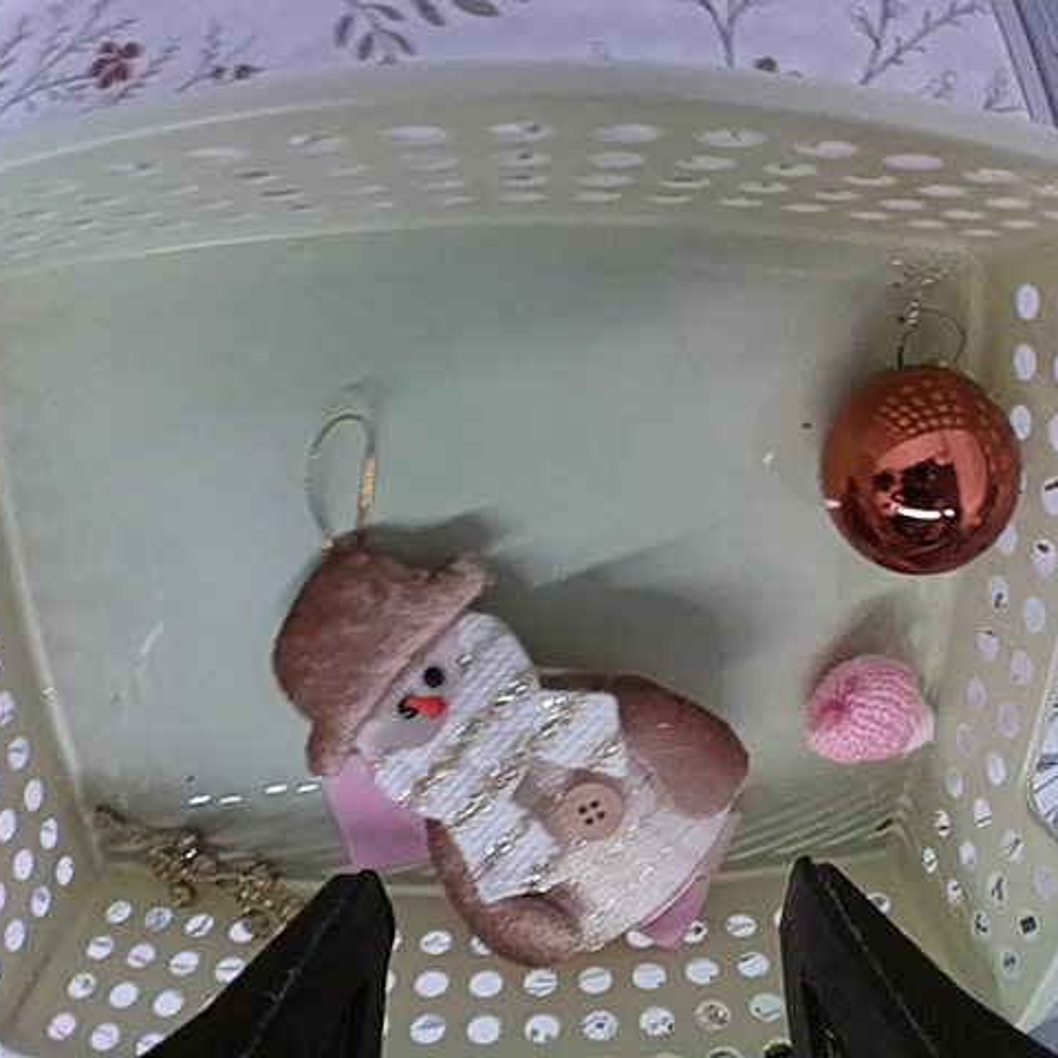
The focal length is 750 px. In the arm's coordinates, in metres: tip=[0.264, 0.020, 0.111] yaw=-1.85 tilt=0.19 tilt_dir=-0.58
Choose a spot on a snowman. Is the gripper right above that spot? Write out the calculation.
Snowman: pixel (503, 761)
Where the gripper would land: (555, 625)
Offset right in the image ≈ -0.015 m
Offset up in the image ≈ -0.022 m
Image right, in the arm's axes = (cos(yaw), sin(yaw)) = (cos(-1.85), sin(-1.85)) = (-0.276, -0.961)
Image up, in the arm's axes = (-sin(yaw), cos(yaw)) = (0.961, -0.276)
Move = offset right × image right + offset up × image up = -0.015 × (-0.276, -0.961) + (-0.022) × (0.961, -0.276) = (-0.017, 0.020) m
Goal = tip + move = (0.264, 0.020) + (-0.017, 0.020) = (0.247, 0.040) m
Distance to move = √((-0.017)² + 0.020²) = 0.026 m
Lined up (within 0.02 m)? 0.026 ≥ 0.02, so no
